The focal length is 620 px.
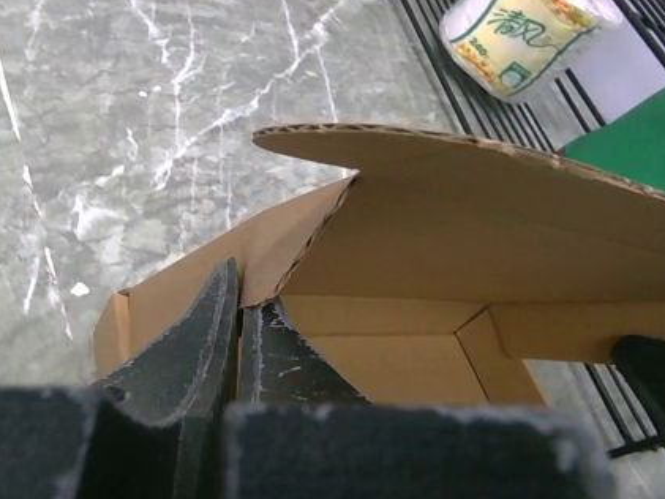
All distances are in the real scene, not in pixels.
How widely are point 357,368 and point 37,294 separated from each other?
135 mm

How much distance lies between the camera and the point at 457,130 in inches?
18.56

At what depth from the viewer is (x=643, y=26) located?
1.190ft

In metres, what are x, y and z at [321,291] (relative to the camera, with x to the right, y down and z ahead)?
(-0.005, 0.016, 0.243)

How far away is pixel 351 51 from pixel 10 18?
23.9 centimetres

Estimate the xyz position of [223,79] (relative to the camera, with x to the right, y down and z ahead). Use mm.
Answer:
(-64, -99, 352)

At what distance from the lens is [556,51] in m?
0.463

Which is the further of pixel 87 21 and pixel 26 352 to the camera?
pixel 87 21

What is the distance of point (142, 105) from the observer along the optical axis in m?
0.305

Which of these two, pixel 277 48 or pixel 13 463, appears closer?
pixel 13 463

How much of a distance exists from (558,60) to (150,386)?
0.466 metres

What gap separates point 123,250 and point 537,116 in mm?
415

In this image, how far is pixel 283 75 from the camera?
38.5 cm

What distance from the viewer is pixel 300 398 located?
0.255 feet

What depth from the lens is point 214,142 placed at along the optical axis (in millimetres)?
320

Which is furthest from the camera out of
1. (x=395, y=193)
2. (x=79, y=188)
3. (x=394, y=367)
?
(x=394, y=367)

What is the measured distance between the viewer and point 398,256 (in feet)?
0.687

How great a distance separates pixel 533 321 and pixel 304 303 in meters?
0.110

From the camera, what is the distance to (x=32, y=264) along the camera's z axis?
0.755 ft

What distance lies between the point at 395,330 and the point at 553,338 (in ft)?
0.226

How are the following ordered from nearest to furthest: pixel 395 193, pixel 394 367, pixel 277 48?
pixel 395 193 → pixel 394 367 → pixel 277 48

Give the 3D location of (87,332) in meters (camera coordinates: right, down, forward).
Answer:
(-0.093, 0.032, 0.229)

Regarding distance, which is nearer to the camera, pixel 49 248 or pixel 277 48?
pixel 49 248
